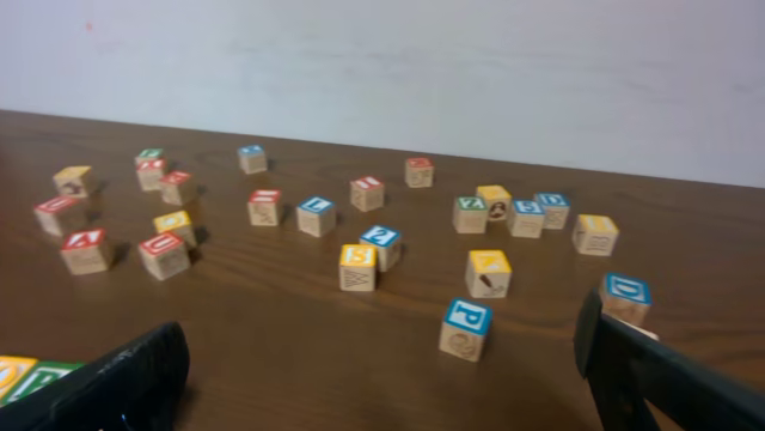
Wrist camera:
Query: In the photo, does the yellow block at (360, 255) appear to the left of the hand?
Result: Yes
Query: The yellow block at (360, 255) — how far ahead of the fingertips along the approach axis (cm)?
Result: 22.6
